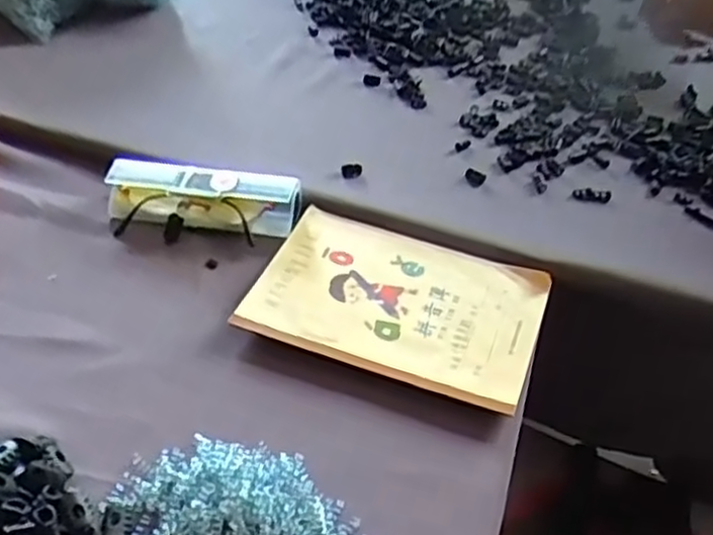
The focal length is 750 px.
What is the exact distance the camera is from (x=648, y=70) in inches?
34.15

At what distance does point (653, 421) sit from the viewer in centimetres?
69.4

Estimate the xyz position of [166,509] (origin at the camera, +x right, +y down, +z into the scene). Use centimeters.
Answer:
(-11.1, 14.1, 43.5)

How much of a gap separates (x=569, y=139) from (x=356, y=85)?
226 mm

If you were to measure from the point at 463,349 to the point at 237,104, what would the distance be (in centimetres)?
37.4

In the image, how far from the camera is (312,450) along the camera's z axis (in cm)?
47.5

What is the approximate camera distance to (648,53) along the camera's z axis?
897 mm

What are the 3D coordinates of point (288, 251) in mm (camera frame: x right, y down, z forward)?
(-53, -12, 597)

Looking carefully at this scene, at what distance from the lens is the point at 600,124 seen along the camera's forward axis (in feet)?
2.485

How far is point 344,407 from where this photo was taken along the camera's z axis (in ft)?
1.652

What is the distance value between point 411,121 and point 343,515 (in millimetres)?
419

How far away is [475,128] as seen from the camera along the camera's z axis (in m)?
0.744

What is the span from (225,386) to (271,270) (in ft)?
0.354

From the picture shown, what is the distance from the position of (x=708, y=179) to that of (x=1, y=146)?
645mm

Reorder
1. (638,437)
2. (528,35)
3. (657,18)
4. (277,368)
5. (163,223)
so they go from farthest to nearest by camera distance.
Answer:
1. (528,35)
2. (657,18)
3. (638,437)
4. (163,223)
5. (277,368)

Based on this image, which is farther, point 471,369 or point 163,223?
point 163,223

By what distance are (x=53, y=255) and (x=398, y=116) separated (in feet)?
1.147

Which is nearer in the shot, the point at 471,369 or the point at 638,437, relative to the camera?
the point at 471,369

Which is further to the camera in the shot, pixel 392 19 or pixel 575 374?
pixel 392 19

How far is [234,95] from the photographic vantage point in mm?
775

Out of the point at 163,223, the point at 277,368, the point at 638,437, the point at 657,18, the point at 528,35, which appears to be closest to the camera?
the point at 277,368

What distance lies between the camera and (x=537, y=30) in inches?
36.42

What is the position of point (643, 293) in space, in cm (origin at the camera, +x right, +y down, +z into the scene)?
(22.9, 2.1, 58.8)
